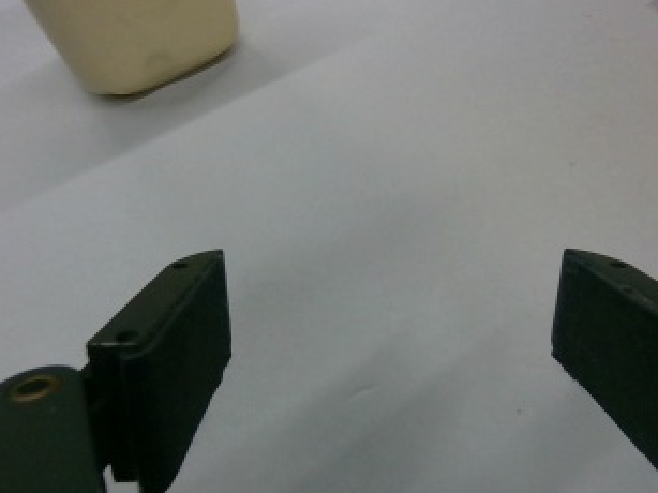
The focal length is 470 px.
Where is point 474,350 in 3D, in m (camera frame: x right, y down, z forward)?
(0.043, 0.031, 0.136)

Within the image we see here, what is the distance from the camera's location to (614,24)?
8.86 inches

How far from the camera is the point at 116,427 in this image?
0.223ft

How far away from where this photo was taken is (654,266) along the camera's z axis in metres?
0.144

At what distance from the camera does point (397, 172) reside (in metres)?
0.182

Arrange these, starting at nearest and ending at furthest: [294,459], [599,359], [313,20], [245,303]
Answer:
[599,359] < [294,459] < [245,303] < [313,20]

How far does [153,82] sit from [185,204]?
0.076 m

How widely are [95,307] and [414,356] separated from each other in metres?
0.107

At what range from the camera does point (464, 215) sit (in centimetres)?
16.6

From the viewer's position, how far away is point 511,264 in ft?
0.496

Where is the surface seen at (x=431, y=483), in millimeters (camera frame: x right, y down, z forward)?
(26, 60, 117)

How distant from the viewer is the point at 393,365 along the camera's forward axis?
0.448 ft

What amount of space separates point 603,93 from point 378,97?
0.323 feet

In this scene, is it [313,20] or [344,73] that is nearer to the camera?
[344,73]

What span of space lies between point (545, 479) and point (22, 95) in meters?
0.282

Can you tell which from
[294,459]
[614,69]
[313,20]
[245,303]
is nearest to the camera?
[294,459]

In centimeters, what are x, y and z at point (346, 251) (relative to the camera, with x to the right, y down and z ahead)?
(0.6, 0.2, 16.2)

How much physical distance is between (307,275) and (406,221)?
4.1cm

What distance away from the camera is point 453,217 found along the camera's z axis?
16.6 centimetres

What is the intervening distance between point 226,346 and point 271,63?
0.589 feet

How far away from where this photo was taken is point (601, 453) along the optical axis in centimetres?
11.6

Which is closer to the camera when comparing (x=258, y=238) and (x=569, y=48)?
(x=258, y=238)

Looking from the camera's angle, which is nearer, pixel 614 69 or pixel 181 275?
pixel 181 275
